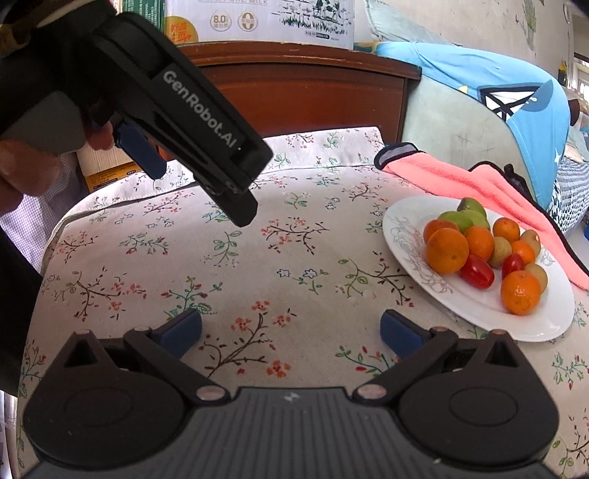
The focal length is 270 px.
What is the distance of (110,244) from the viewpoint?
214 mm

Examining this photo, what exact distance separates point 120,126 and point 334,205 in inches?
8.25

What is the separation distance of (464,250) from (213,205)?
230mm

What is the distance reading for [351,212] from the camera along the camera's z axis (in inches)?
10.28

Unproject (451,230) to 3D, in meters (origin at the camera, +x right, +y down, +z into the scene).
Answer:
(0.115, -0.013, 0.172)

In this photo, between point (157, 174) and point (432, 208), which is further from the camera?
point (432, 208)

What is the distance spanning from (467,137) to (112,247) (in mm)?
515

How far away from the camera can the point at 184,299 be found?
0.17 m

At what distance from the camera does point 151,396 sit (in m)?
0.05

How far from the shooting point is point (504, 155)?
30.5cm

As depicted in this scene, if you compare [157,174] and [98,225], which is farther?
[98,225]

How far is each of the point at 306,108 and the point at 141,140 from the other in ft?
0.91

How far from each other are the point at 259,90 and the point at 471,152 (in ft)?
1.15

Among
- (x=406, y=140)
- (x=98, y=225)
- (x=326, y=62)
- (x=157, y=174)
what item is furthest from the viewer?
(x=406, y=140)

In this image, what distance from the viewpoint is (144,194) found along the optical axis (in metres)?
0.29

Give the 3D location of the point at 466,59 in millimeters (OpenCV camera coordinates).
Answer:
(291, -311, 300)

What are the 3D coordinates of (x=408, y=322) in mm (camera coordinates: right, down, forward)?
(52, 32, 108)

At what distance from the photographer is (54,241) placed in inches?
8.43

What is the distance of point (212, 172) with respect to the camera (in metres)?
0.10

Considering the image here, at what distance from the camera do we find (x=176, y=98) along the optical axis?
7.1cm

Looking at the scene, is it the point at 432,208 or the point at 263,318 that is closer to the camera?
the point at 263,318

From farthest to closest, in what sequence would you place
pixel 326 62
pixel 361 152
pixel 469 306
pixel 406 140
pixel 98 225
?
pixel 406 140, pixel 361 152, pixel 326 62, pixel 98 225, pixel 469 306

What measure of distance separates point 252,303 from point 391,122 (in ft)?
1.50
